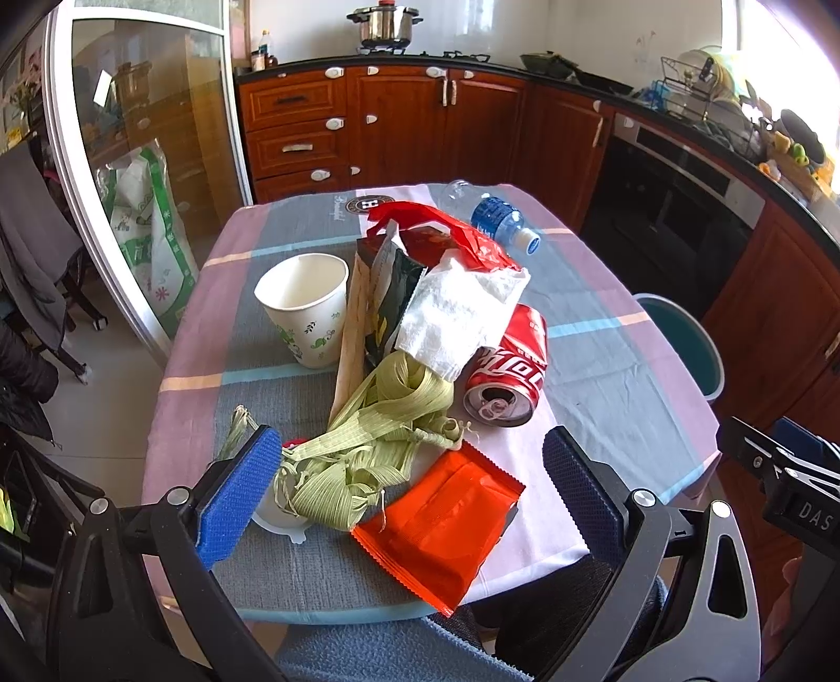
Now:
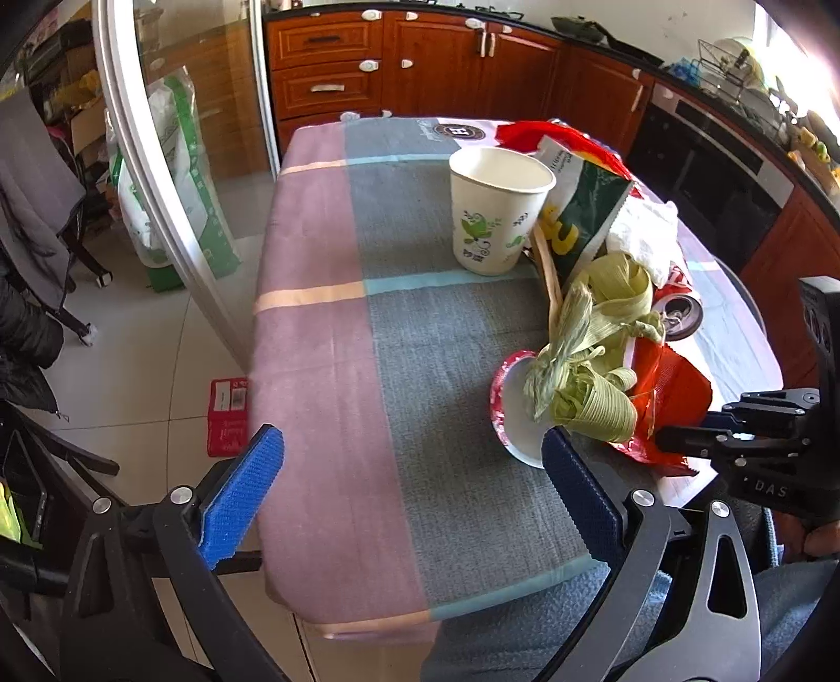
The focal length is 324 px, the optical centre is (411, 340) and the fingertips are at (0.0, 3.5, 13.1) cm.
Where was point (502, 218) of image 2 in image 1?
[294, 328]
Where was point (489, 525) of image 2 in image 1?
[257, 563]
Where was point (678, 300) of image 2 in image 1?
[496, 389]
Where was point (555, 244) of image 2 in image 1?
[376, 335]
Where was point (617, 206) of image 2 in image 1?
[412, 299]
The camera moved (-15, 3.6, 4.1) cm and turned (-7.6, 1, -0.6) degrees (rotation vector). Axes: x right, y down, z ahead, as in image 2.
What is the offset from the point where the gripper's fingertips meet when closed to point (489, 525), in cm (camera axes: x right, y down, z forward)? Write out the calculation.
Match in image 1: (257, 563)
Lens distortion: too large to triangulate
Depth by eye: about 14.1 cm
Right of the camera: about 3.9 cm
Down from the camera: about 9.4 cm
Offset = (right, down, depth) - fingertips = (3.9, 9.4, 14.1) - (0.0, 3.5, 13.1) = (3.9, 5.9, 1.0) cm
Is that point where the fingertips would close? no
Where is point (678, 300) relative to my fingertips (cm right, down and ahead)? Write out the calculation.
Match in image 1: (496, 389)
Lens distortion: too large to triangulate
Depth by eye: about 18.4 cm
Right of the camera: about 20.5 cm
Down from the camera: about -3.1 cm
Offset = (right, down, depth) - fingertips = (20.5, -3.1, 18.4) - (0.0, 3.5, 13.1) = (20.5, -6.6, 5.3) cm
Is that point where the fingertips would close? no
